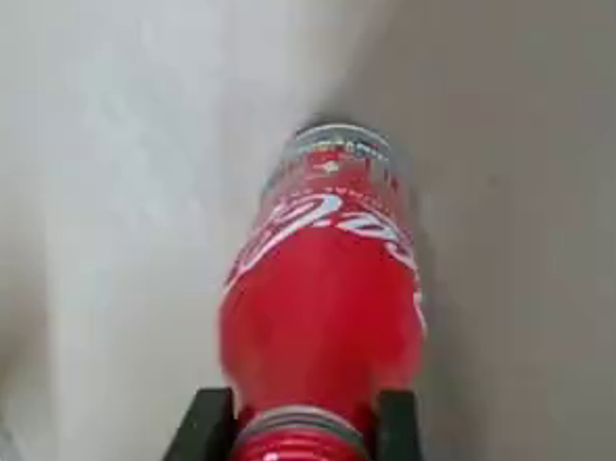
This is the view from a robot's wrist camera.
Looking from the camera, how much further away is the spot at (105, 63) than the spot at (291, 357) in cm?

13.4

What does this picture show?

It shows a red Coca-Cola bottle between two dark gripper fingers, against a pale surface.

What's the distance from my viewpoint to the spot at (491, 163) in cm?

29.8

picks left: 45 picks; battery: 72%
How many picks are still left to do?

There are 45 picks left.

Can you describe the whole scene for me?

A red bottle with white script lettering and silvery ends fills the middle of the view, with its top nearest the camera. Two dark gripper fingertips sit on either side of it at the bottom edge. The background is a plain, blurry beige and grey surface with a soft shadow on the right.

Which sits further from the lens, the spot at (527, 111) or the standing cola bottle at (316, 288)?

spot at (527, 111)

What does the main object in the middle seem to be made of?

It seems to be made of metal, painted over most of its surface.

